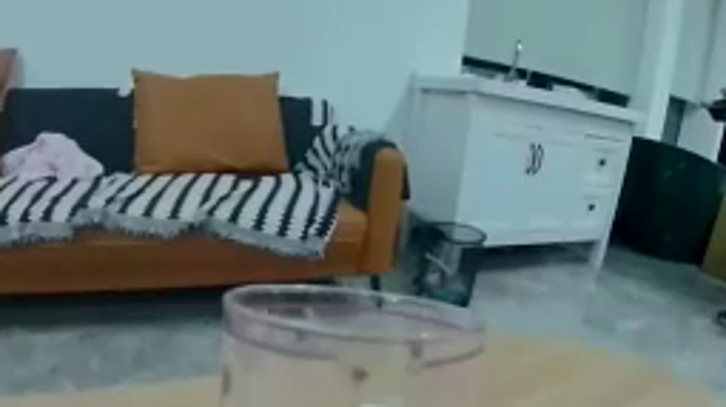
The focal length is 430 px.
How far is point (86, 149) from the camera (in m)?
1.241
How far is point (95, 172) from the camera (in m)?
1.147
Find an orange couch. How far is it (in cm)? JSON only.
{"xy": [106, 266], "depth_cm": 94.6}
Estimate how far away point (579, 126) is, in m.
1.748
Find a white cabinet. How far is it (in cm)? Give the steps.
Pixel: (516, 157)
Endpoints: (491, 249), (519, 83)
Span in the image = √((519 − 491)² + (249 − 83)²) = 168 px
Real span ≈ 66.3 cm
Depth = focal length × real span ÷ span in the image = 430 × 66.3 ÷ 168 = 169.7 cm
